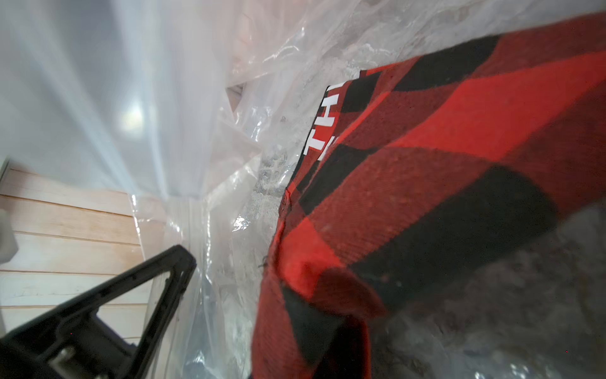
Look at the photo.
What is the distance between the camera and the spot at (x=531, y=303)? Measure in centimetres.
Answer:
10.0 cm.
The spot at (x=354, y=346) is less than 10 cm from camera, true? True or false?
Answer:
True.
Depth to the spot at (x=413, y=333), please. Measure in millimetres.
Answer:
136 mm.
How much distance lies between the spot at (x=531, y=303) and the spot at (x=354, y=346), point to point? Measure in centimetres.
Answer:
10.1 cm.
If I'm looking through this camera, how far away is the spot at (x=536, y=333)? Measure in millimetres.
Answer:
97 mm.
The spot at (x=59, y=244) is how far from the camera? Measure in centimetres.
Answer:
48.9 cm.
